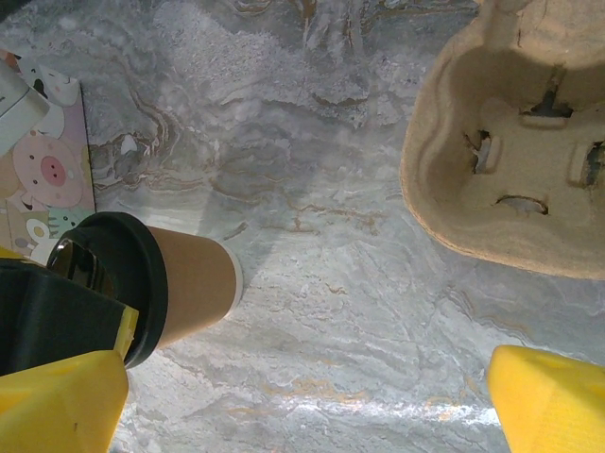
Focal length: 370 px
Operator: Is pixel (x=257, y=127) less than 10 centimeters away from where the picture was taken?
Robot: No.
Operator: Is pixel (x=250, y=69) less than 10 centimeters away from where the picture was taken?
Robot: No.
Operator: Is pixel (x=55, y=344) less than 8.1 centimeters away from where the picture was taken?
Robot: No.
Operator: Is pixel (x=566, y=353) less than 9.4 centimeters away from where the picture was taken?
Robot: No.
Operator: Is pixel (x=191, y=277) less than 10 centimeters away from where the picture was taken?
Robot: No.
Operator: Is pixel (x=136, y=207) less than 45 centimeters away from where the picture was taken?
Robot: Yes.
